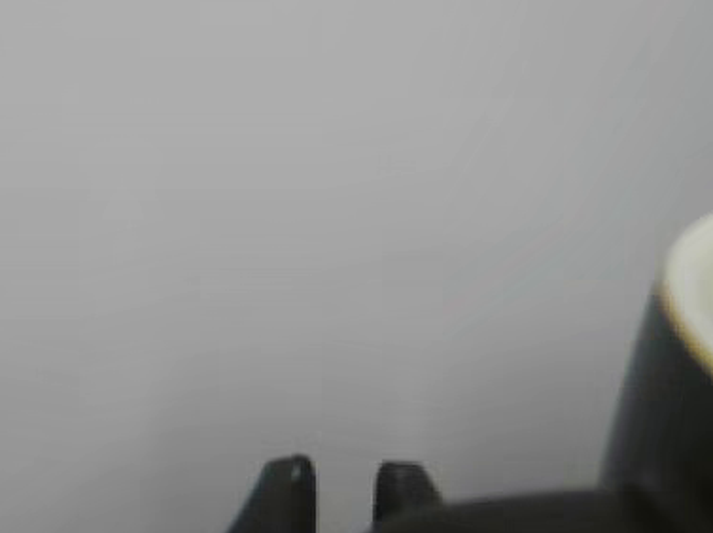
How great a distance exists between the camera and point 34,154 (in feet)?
0.885

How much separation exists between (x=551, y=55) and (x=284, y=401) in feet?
0.439

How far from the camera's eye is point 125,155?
27.1 cm

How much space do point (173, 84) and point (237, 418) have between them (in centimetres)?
10.9

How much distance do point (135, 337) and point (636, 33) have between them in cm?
17.3

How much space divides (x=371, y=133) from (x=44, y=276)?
0.109 m

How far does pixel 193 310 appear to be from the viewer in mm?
288

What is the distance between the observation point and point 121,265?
0.282 metres

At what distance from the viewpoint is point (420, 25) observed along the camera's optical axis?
0.261 m

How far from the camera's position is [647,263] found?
28.7cm

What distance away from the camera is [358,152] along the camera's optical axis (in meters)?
0.273

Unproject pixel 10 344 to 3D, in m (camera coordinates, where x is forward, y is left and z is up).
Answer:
(0.290, 0.109, -0.025)

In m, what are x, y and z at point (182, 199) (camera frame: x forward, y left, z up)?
(0.276, 0.052, 0.020)

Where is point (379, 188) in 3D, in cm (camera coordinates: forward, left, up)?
(27.7, -0.7, 2.3)

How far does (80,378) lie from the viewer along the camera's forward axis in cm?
29.5

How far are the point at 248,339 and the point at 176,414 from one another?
36 mm

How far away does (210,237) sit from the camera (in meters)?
0.280

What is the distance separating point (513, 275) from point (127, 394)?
0.421 ft
